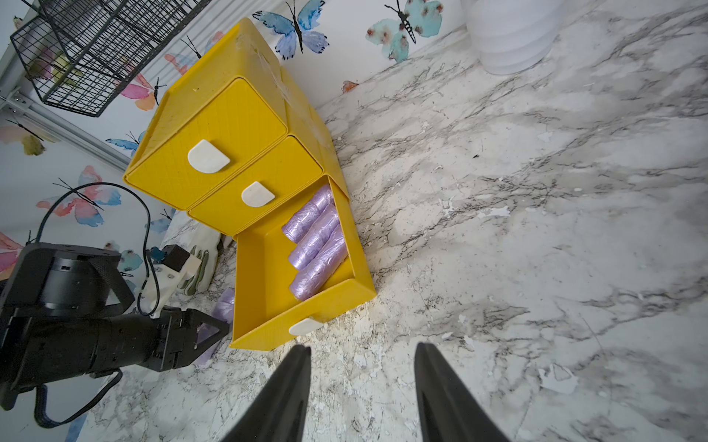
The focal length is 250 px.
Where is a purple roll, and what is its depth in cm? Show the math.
Location: (311, 278)
Opposite edges: (295, 297), (344, 239)
Apparent span = √((344 − 295)² + (297 − 239)²) = 76 px
Actual span ≈ 9.6 cm
Depth = focal length × actual span ÷ apparent span = 250 × 9.6 ÷ 76 = 31.6 cm
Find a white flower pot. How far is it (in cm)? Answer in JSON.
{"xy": [512, 28], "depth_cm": 30.8}
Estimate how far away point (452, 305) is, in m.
0.266
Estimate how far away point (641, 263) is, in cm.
21.0
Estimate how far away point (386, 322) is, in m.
0.292
